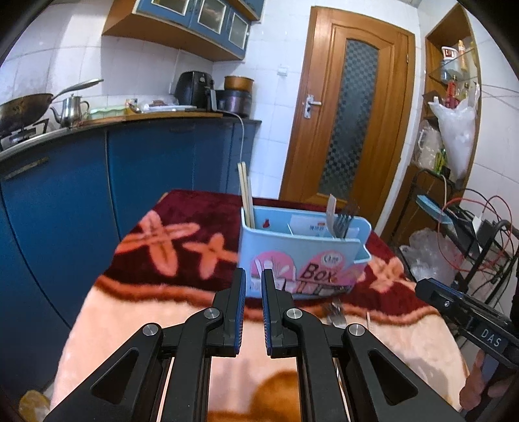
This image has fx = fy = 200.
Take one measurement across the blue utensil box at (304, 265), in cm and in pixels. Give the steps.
Real size ≈ 12.1 cm
Edges: (303, 298), (306, 211)
Size in pixels = √((306 − 303)² + (298 − 211)²) = 87 px
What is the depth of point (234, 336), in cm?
7.1
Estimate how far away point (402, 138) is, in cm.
108.4
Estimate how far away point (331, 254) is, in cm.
22.7
